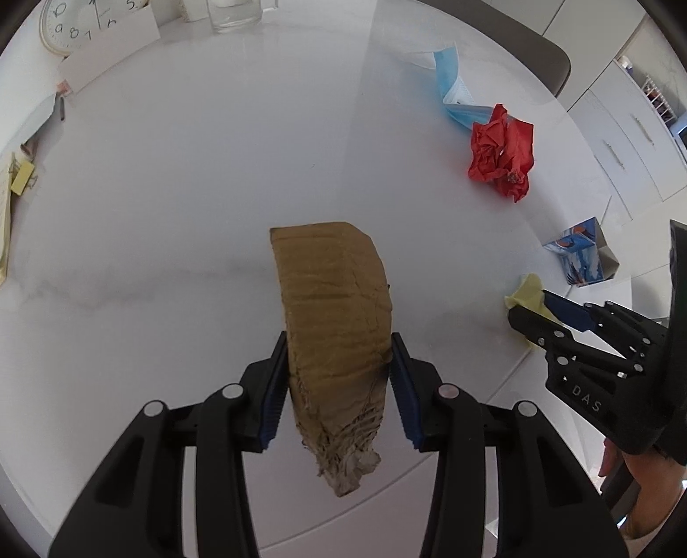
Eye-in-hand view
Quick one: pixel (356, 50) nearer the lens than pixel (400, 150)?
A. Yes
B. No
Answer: B
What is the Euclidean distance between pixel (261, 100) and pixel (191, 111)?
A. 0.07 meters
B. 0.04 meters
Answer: A
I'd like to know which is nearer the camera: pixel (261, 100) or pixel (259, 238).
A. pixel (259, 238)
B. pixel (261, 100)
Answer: A
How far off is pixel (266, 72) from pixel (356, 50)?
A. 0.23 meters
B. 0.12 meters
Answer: B
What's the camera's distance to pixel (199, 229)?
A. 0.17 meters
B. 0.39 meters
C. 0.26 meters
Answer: A
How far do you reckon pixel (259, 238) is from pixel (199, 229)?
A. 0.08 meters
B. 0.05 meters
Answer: B
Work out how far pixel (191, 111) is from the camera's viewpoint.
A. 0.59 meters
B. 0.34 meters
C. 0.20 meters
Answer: C
